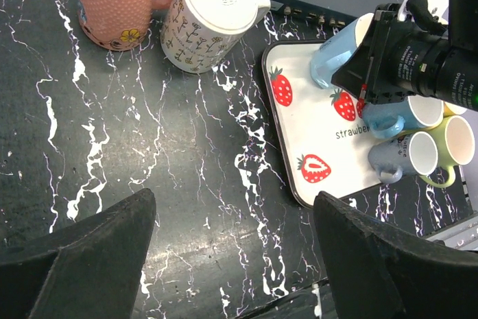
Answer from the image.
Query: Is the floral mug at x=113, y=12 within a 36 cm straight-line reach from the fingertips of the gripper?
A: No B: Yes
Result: B
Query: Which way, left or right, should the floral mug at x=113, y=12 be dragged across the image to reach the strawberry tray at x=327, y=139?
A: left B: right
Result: B
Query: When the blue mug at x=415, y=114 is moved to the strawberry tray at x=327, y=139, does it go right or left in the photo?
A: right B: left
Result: B
